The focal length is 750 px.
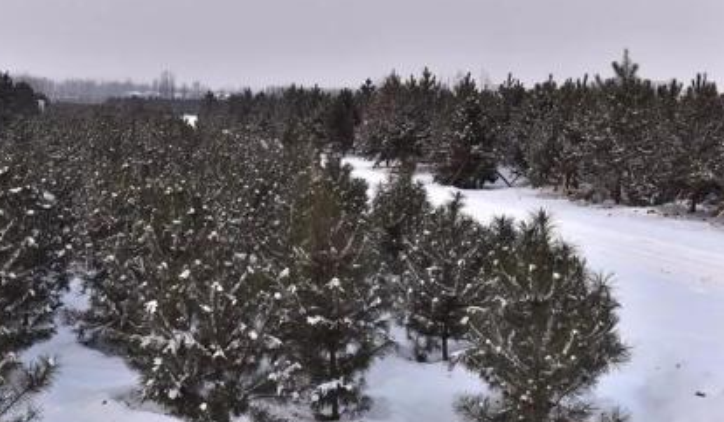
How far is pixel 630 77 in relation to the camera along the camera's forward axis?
124ft

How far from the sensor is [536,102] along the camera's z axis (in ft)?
144

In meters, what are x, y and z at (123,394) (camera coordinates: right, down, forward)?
(-4.47, 3.43, 13.99)

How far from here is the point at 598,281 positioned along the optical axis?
35.1 ft

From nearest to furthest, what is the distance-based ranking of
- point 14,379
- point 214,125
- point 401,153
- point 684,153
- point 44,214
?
point 14,379
point 44,214
point 684,153
point 401,153
point 214,125

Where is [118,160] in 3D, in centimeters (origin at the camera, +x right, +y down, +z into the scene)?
(-1083, -225, 3288)

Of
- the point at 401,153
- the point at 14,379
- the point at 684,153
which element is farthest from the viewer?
the point at 401,153

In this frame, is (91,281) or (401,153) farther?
(401,153)

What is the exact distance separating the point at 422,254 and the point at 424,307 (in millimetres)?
1115

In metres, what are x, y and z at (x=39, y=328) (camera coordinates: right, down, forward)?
(-6.70, 2.43, 15.43)

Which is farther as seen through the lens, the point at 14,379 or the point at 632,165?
the point at 632,165

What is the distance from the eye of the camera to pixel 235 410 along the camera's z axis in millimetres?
9680

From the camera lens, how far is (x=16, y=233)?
1427 centimetres

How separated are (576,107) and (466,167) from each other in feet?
20.1

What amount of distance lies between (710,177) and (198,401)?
72.9 ft

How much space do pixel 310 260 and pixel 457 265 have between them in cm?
398

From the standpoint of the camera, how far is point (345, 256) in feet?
40.0

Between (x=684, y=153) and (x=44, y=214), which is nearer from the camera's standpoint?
(x=44, y=214)

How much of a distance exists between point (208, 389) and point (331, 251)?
10.8 feet

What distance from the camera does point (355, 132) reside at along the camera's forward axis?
59822 millimetres

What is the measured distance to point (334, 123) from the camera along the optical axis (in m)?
62.3

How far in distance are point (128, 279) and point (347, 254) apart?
15.9ft

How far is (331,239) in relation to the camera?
12.1 metres
